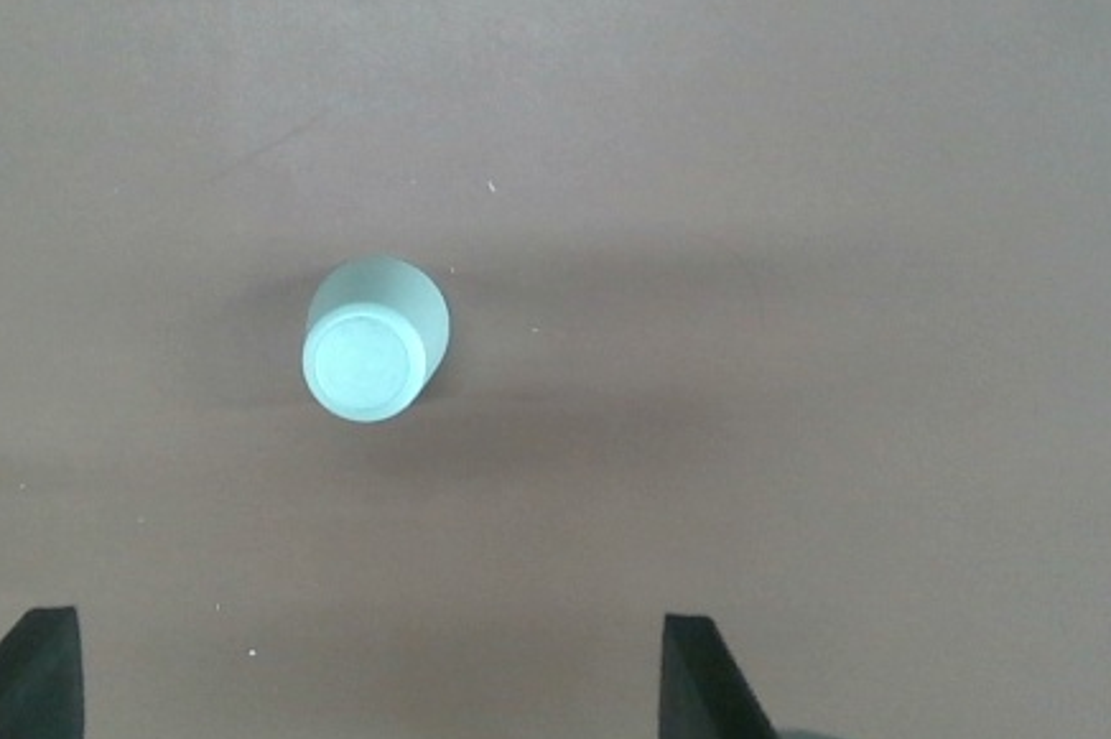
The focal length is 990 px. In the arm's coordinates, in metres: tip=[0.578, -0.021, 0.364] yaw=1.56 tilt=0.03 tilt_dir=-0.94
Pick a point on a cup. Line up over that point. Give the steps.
Cup: at (375, 342)
Where the gripper would land: (437, 305)
Gap right in the image ≈ -0.026 m
Gap up in the image ≈ -0.007 m
Image right, in the arm's axes = (cos(yaw), sin(yaw)) = (cos(1.56), sin(1.56)) = (0.011, 1.000)
Image up, in the arm's axes = (-sin(yaw), cos(yaw)) = (-1.000, 0.011)
Move = gap right * image right + gap up * image up = -0.026 * (0.011, 1.000) + (-0.007) * (-1.000, 0.011) = (0.007, -0.026) m
Target = tip + move = (0.578, -0.021) + (0.007, -0.026) = (0.585, -0.047) m
Distance to move = sqrt(0.007^2 + (-0.026)^2) = 0.027 m
Lined up to begin with (within 0.02 m)? 0.027 >= 0.02, so no
